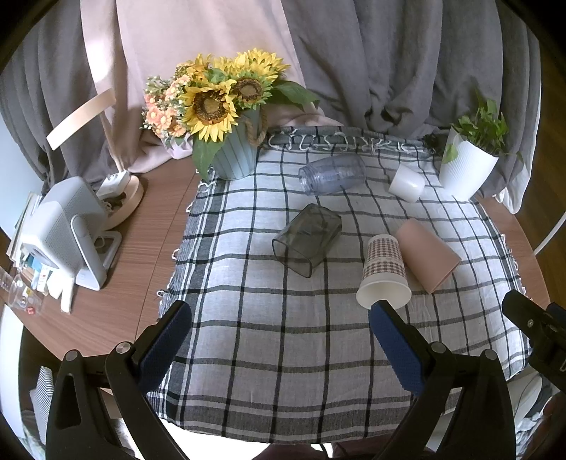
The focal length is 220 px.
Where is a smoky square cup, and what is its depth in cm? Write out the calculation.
Position in the image: (306, 238)
Opposite edges: (285, 266), (330, 209)
Size in pixels = √((330 − 285)² + (266 − 209)²) = 73 px
True size ≈ 10.9 cm
Depth = focal length × true size / size in pixels = 220 × 10.9 / 73 = 32.8 cm
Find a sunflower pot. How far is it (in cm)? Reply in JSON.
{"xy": [233, 151], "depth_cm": 39.5}
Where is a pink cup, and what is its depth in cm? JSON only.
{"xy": [428, 254], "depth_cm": 25.7}
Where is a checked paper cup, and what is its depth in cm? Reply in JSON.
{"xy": [384, 271], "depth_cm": 24.2}
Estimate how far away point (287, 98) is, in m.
0.367
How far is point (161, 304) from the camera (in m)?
0.296
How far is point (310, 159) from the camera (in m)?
0.495
